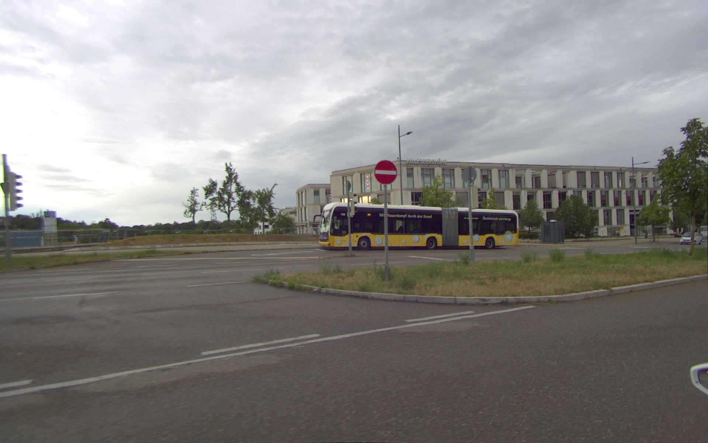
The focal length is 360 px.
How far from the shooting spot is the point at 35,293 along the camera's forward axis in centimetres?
834

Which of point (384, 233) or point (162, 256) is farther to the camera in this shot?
point (384, 233)

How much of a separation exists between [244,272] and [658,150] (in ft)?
71.3

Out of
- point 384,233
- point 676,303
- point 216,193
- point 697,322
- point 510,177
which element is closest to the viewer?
point 697,322

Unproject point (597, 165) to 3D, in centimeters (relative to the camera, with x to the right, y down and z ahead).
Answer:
(5266, -1236, 7948)

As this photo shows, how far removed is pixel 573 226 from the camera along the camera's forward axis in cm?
5604

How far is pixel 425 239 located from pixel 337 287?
2146cm

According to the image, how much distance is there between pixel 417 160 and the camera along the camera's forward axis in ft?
204

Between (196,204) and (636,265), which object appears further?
(196,204)

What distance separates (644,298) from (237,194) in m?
34.2

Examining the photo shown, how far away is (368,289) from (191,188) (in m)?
39.0

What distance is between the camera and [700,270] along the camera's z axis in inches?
458

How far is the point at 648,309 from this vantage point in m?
6.68

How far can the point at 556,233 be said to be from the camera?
153 ft

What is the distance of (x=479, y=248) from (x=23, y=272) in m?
26.2

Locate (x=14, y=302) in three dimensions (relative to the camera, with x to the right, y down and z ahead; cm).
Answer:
(-685, 150, 727)

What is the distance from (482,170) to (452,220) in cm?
4333

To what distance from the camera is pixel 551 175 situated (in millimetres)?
79443

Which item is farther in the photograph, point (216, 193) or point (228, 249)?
point (216, 193)

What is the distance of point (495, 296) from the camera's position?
7163 mm

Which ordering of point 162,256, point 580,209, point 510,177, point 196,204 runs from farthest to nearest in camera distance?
1. point 510,177
2. point 580,209
3. point 196,204
4. point 162,256

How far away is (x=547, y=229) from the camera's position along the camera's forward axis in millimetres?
46399

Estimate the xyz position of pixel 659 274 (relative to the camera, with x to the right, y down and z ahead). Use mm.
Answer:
(8726, 1384, 10456)
